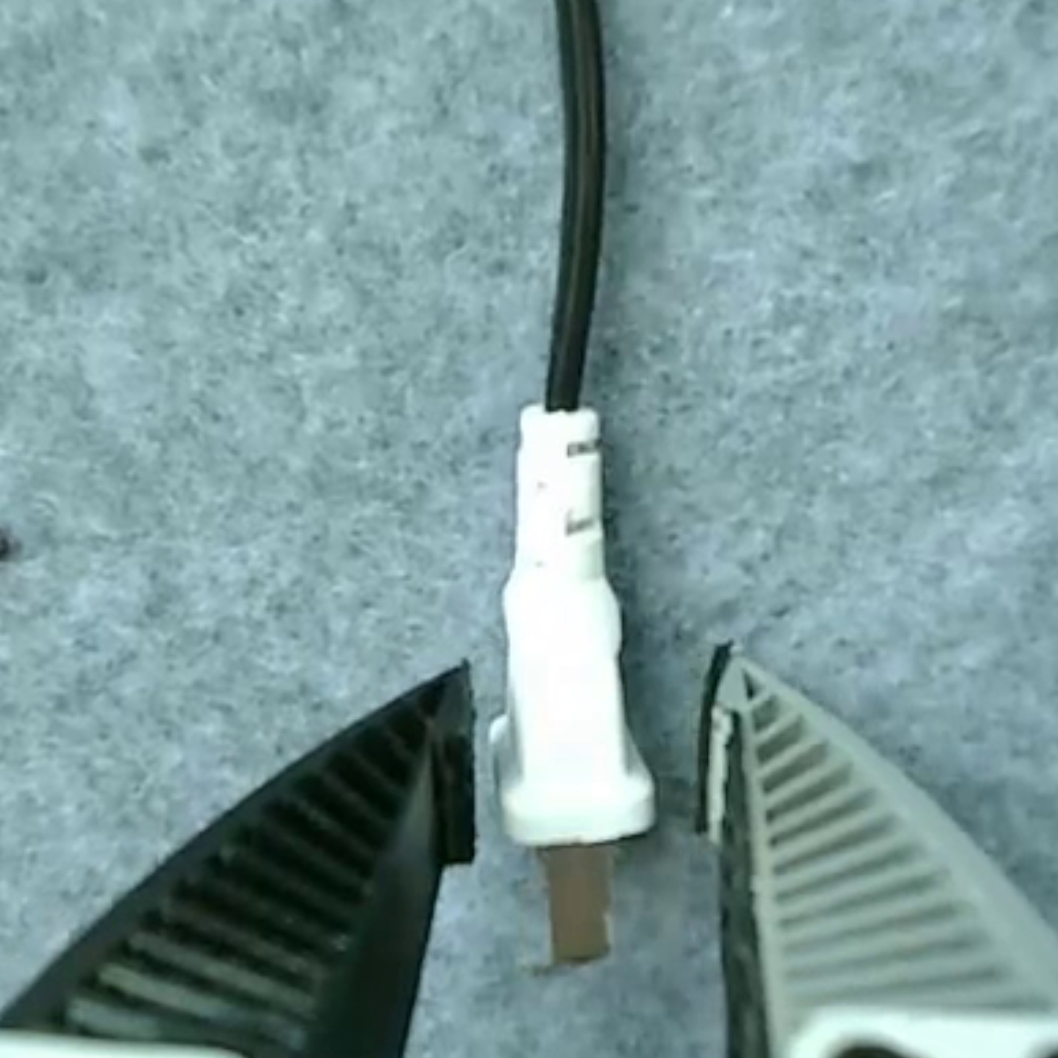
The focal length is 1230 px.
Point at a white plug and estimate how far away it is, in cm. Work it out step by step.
Location: (576, 781)
Edge pixels: (521, 417), (584, 843)
Apparent span = √((584 - 521)² + (843 - 417)²) = 431 px
Real span ≈ 4.1 cm
Depth = focal length × real span / apparent span = 1230 × 4.1 / 431 = 11.7 cm
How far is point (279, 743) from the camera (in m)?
0.141
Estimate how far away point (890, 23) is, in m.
0.107
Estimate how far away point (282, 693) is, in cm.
13.9
